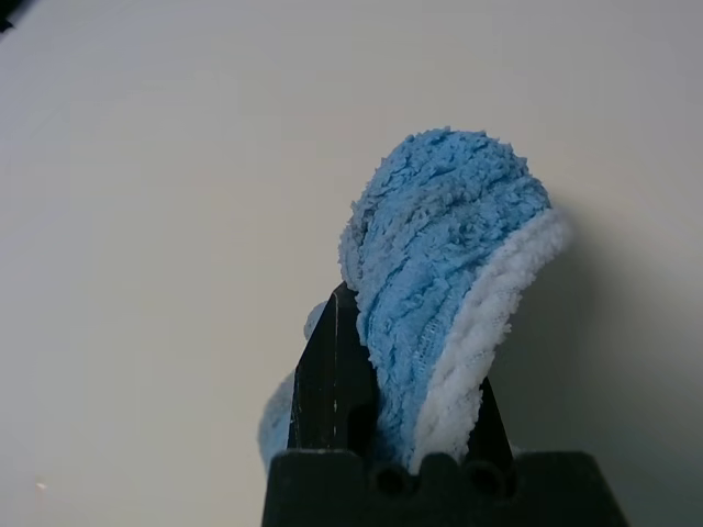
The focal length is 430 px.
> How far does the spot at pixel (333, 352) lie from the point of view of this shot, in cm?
9
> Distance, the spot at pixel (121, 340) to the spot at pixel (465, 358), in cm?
26
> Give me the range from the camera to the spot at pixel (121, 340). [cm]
27
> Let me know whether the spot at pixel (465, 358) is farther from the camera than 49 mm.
yes
